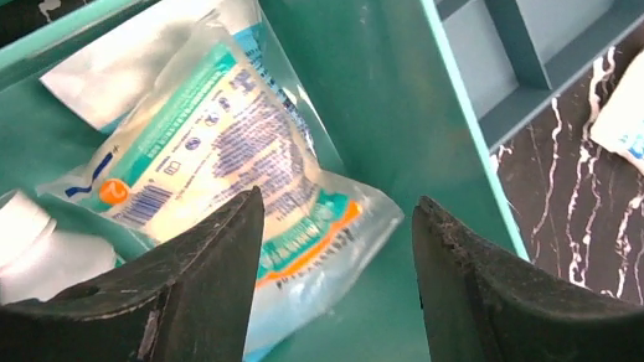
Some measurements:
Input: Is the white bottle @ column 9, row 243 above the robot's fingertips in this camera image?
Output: No.
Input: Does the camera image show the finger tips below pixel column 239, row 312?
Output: No.
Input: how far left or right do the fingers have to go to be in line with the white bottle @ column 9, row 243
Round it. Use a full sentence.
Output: Lining my fingers up with the white bottle @ column 9, row 243 takes a sideways move of 12 centimeters to the left.
